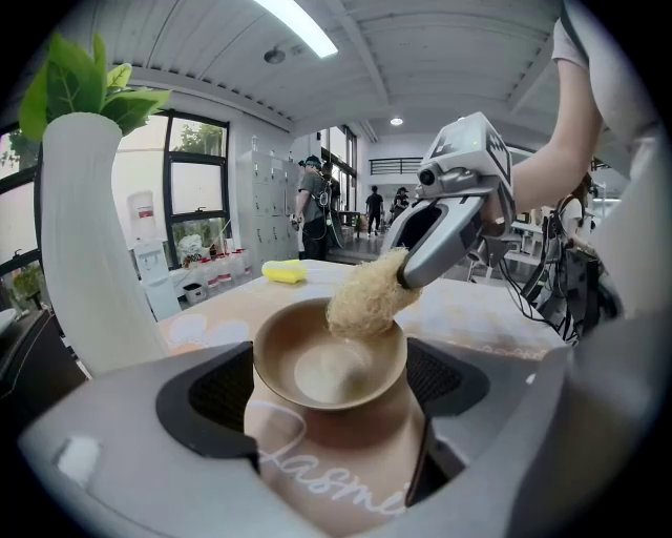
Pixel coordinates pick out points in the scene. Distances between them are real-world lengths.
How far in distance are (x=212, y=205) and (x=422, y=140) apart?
830.0 cm

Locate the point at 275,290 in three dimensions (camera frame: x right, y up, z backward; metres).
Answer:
(-0.110, -0.050, -0.302)

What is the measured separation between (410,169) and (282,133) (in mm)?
6090

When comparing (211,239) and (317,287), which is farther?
(211,239)

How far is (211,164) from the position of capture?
1.873 m

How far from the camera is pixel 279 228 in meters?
2.491

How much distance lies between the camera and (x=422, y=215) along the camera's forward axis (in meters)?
0.158

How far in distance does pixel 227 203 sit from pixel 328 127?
2.356m

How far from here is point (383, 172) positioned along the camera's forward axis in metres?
6.700

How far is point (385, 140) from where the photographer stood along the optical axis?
20.107 feet

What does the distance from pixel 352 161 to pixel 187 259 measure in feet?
22.647

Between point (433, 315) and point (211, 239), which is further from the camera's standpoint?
point (211, 239)

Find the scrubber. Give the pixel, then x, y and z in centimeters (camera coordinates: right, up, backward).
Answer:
[362,297], at (2.3, -2.4, -11.2)

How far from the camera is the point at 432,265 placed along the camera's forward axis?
11.0 cm

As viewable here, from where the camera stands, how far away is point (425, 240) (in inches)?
4.74

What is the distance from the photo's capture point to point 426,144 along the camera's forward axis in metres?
5.397

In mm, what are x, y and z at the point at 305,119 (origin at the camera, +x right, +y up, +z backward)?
(-532, 2983, -2521)

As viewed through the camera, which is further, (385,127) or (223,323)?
(385,127)
